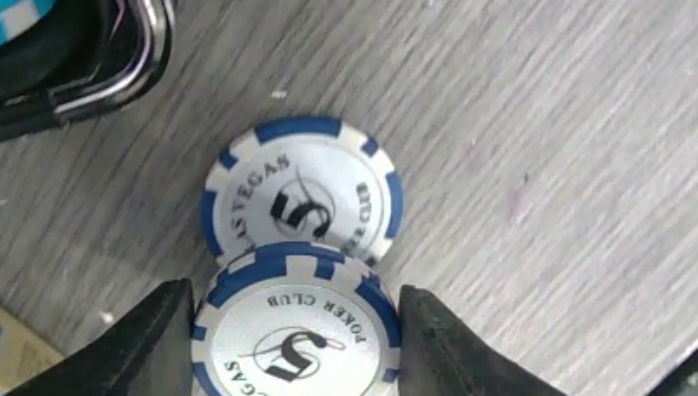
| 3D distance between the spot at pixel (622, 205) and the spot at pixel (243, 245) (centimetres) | 8.1 |
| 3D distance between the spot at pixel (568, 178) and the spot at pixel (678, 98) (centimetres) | 2.6 |
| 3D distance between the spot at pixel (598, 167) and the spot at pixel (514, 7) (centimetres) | 4.1 |
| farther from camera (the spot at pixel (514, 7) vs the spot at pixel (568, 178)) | spot at pixel (568, 178) |
